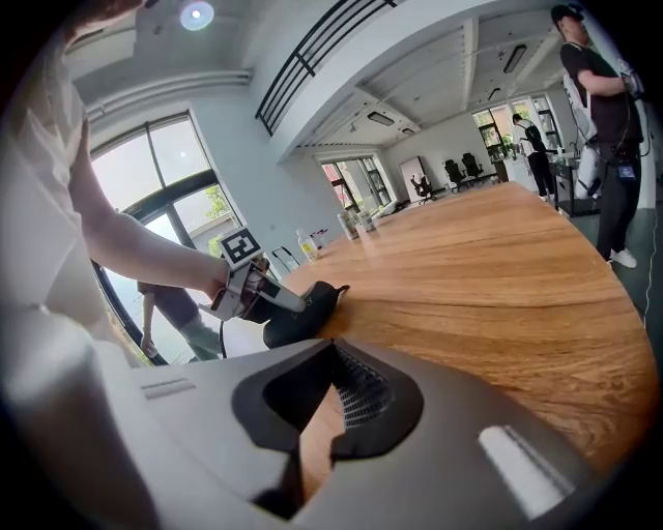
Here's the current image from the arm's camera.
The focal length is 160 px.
Need the farther of the point at (419, 352) and the point at (317, 278) from the camera.
point at (317, 278)
So how far away from us is the point at (349, 293) in this picture in m?
0.34
Of the two, the point at (381, 133) and the point at (232, 169), which one is farther back?
point at (381, 133)
If you measured from the camera, would the point at (266, 166) or the point at (407, 172) be closer?
point at (266, 166)
How far are the point at (266, 166) and the point at (407, 172) from each other in m?
4.49
Find the real distance, not the image one, between the point at (419, 352) and the point at (232, 169). Use m.
3.25
I'd like to know the distance between the point at (317, 278) and the point at (349, 293). Use m.
0.21
